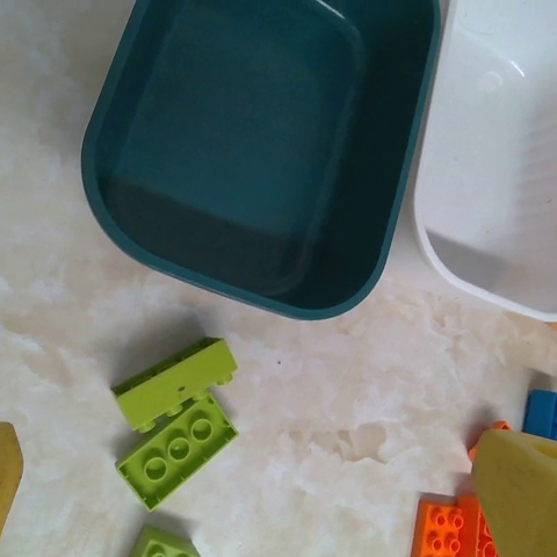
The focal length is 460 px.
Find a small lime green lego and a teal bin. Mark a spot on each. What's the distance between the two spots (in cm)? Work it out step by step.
Small lime green lego: pixel (160, 389), depth ≈ 23.4 cm
Teal bin: pixel (250, 139), depth ≈ 29.5 cm
Offset across the image ≈ 15.4 cm
Depth offset = 29.5 - 23.4 = 6.1 cm
Straight-line distance = √(offset across the image² + depth offset²) = √(15.4² + 6.1²) = 16.6 cm
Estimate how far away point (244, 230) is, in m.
0.29
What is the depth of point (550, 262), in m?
0.34
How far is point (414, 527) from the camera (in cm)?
32.0
